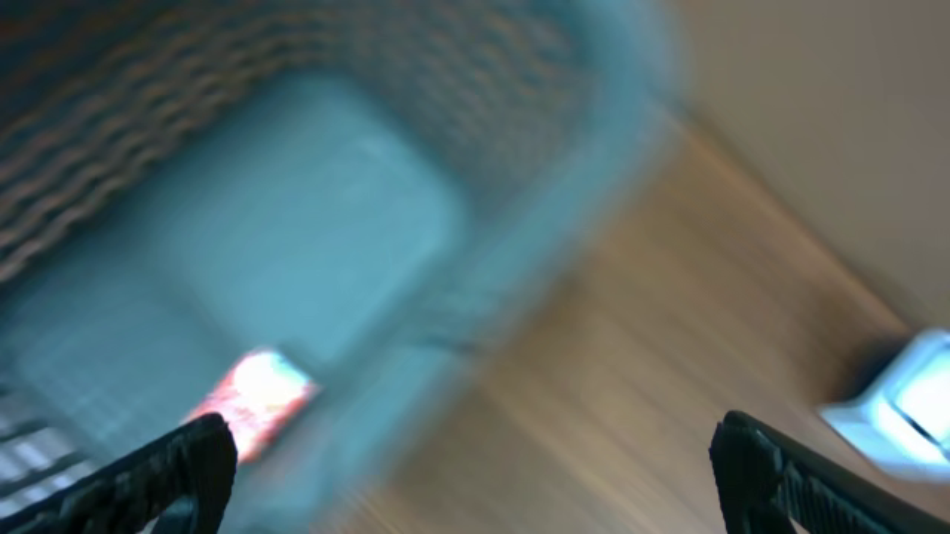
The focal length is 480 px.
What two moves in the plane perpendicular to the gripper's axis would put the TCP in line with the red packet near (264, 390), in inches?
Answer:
Left: 6.6in and down: 7.2in
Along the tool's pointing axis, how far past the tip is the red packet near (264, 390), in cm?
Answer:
22.8cm
